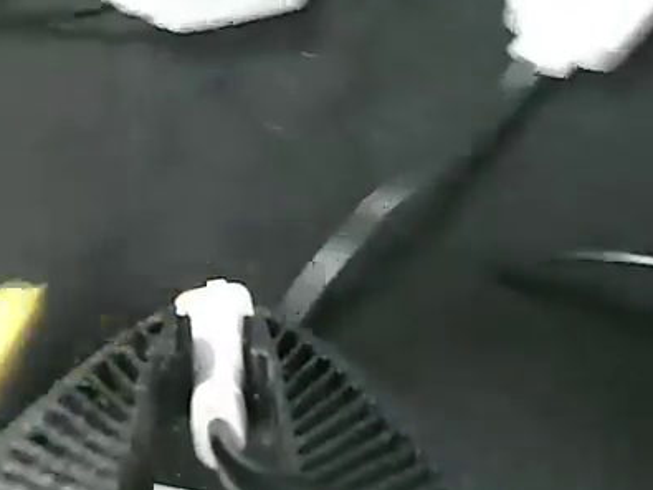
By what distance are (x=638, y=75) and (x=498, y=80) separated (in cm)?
3.6

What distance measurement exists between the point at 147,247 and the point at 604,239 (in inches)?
5.19

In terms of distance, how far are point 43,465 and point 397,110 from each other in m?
0.160

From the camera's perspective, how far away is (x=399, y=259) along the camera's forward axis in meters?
0.216

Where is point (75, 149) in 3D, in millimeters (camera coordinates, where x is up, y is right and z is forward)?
(32, -85, 248)

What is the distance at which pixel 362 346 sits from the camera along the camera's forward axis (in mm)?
212

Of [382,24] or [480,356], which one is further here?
[382,24]

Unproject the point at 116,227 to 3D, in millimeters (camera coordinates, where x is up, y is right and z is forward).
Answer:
(6, -68, 238)

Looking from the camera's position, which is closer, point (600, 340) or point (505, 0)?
point (600, 340)

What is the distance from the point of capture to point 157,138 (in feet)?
0.793

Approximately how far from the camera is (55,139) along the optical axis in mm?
251

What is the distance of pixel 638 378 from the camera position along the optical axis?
0.641 feet

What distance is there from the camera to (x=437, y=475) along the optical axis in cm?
9.4

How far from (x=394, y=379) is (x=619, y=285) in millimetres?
62

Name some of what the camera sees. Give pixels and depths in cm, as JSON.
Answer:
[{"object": "two-prong plug", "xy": [214, 393], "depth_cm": 12.2}]

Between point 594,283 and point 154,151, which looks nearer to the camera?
point 594,283

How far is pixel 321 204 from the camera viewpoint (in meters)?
0.224

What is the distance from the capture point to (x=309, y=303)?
0.714 feet
